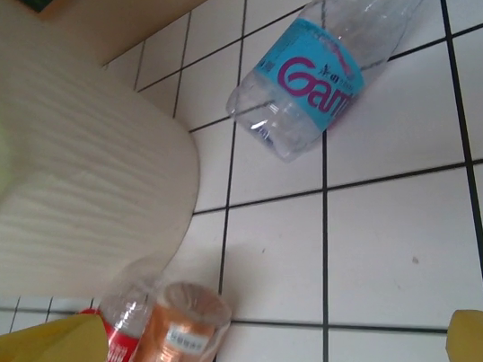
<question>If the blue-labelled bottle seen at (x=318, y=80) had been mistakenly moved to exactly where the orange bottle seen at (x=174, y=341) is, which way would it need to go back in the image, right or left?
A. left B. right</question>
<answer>B</answer>
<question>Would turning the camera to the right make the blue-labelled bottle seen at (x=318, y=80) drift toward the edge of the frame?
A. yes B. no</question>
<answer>B</answer>
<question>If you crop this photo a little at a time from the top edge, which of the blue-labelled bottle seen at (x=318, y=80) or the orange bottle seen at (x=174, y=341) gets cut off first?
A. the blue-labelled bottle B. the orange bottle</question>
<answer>A</answer>
